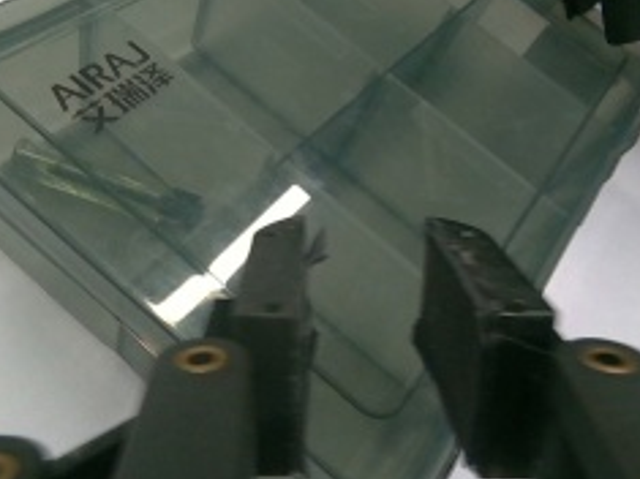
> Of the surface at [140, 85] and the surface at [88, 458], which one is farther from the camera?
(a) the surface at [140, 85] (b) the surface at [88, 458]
(a) the surface at [140, 85]
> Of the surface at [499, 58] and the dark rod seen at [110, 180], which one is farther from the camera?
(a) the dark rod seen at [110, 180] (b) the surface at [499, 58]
(b) the surface at [499, 58]
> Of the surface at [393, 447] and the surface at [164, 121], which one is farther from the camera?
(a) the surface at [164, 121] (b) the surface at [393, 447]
(a) the surface at [164, 121]
